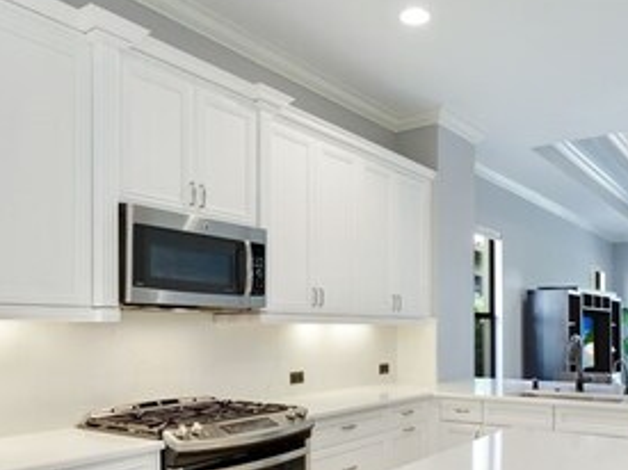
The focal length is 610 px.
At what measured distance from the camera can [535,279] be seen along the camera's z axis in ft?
22.3

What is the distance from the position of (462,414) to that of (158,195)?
7.61ft

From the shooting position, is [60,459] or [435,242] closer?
[60,459]

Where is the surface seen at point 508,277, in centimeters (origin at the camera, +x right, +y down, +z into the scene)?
(207, 46, 618)

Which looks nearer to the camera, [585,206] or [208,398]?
[208,398]

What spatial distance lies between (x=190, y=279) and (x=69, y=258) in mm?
508

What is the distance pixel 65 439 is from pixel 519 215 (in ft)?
17.6

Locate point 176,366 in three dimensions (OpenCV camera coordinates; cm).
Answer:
(-67, 68, 311)

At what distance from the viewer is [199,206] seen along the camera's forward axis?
2930 millimetres

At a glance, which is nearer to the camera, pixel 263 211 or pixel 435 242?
pixel 263 211

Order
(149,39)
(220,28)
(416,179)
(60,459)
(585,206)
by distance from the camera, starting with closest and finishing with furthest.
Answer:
(60,459) → (149,39) → (220,28) → (416,179) → (585,206)

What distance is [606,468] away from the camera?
1687mm

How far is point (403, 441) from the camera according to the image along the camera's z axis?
3.62m

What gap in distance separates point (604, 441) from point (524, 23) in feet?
7.11

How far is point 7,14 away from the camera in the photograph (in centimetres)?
241

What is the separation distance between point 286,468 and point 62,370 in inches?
41.3

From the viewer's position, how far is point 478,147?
5196mm

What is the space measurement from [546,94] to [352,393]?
2366 millimetres

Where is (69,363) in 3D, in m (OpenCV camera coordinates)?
(-1.02, 0.57, 2.71)

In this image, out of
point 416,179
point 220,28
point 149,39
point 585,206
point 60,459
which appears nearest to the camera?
point 60,459

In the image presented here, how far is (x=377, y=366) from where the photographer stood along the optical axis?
4.36 meters

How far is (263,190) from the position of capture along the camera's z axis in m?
3.23

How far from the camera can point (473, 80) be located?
3.92 m
